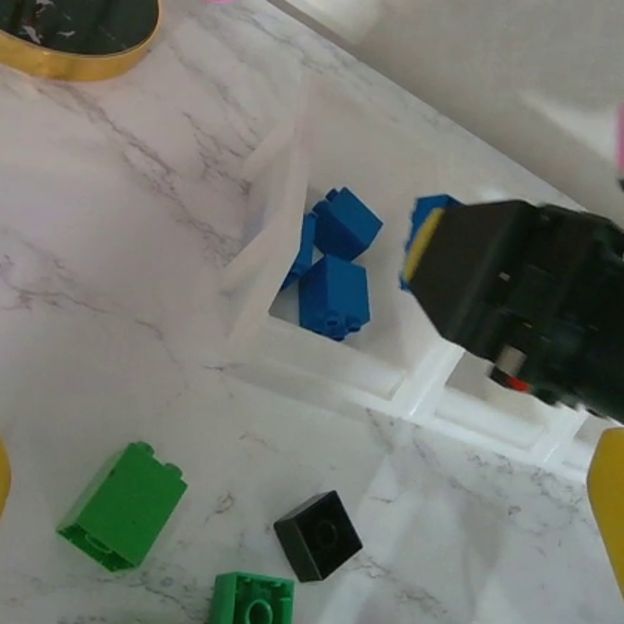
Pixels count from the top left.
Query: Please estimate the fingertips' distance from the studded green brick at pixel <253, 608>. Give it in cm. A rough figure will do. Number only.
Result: 20
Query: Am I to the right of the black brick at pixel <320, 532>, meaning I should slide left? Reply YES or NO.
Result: NO
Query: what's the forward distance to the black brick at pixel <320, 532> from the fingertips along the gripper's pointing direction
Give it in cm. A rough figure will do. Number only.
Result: 12
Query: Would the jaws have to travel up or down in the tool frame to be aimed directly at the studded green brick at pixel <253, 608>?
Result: down
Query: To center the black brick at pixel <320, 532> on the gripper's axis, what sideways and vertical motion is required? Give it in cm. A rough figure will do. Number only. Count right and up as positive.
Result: 1, -18
